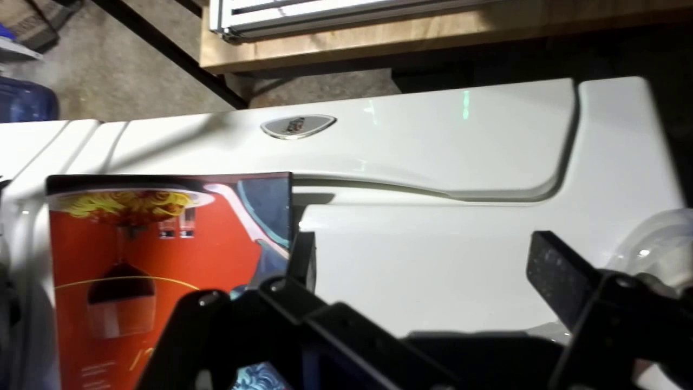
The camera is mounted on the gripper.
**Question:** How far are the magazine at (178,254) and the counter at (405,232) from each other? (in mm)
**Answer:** about 224 mm

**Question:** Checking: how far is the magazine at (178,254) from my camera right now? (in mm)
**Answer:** about 392 mm

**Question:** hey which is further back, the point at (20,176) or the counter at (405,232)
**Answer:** the point at (20,176)

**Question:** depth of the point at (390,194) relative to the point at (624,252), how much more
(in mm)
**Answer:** about 96 mm

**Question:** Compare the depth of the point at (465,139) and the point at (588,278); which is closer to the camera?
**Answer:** the point at (588,278)

